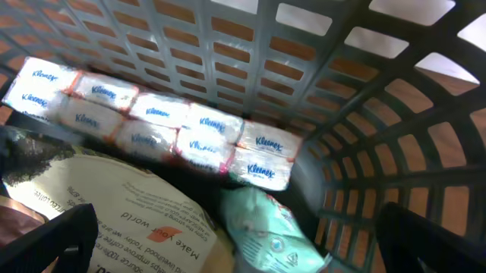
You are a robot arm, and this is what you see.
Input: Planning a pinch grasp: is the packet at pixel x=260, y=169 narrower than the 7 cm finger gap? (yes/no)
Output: Yes.
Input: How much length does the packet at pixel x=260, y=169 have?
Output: 5.1 cm.
